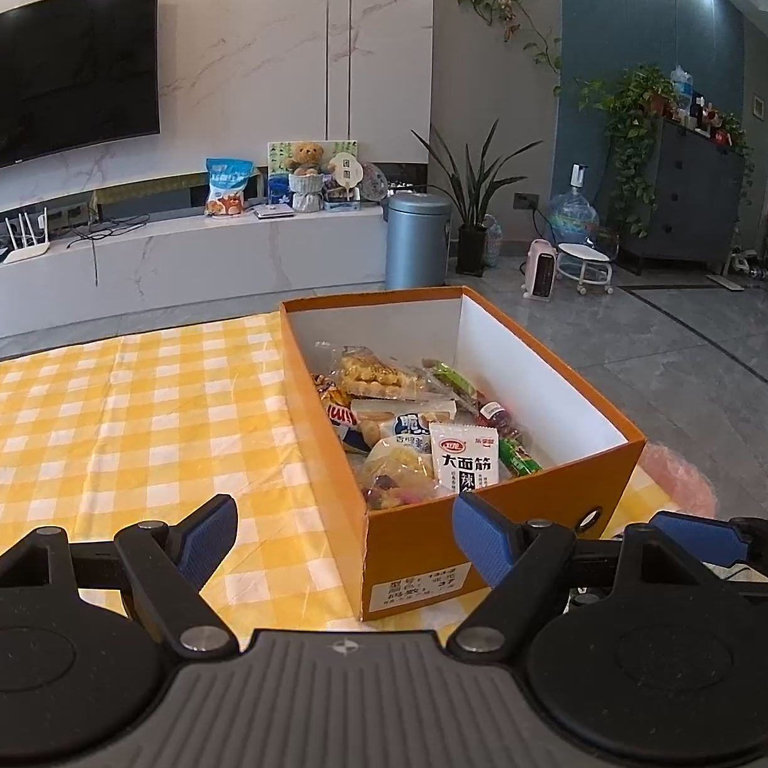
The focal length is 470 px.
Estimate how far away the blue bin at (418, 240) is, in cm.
180.2
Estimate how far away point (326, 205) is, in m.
1.83
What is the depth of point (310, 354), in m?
0.50
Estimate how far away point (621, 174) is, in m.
2.09
